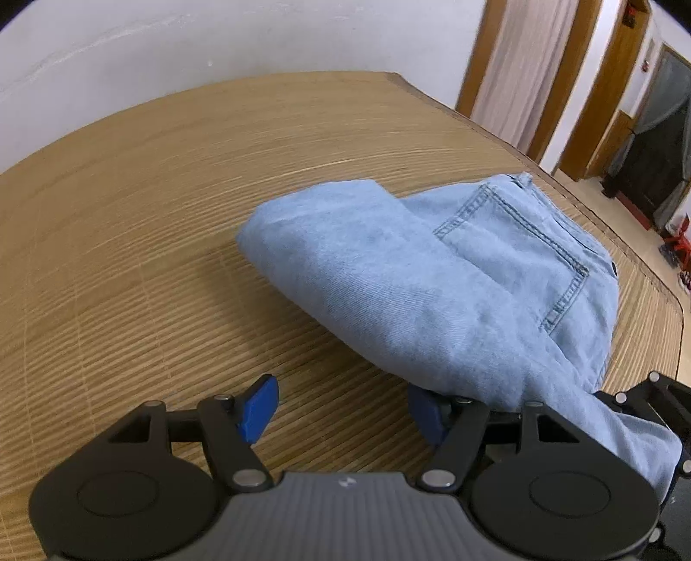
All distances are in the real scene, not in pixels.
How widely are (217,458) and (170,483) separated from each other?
1.4 cm

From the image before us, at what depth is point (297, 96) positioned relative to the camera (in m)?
0.487

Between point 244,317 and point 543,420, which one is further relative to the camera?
point 244,317

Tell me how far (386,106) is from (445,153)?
0.179 meters

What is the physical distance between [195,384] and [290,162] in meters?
0.267

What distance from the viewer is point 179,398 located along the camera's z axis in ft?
0.576

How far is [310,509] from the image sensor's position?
0.160 ft

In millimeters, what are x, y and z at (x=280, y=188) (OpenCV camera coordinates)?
(-70, -111, 311)

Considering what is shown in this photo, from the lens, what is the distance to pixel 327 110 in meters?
0.456

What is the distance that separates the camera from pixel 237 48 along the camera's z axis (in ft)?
1.506

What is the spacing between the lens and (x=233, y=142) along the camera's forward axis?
14.31 inches

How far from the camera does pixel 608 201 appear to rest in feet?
7.063

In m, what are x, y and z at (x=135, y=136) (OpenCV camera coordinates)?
(-0.328, -0.248, 0.367)

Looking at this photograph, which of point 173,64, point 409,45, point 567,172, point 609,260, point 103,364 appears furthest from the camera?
point 567,172

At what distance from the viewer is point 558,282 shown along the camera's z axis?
251mm

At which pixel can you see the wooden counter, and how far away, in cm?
(130, 225), 26.0 cm

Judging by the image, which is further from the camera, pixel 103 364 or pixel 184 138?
pixel 184 138

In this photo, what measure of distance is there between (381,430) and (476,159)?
1.378ft
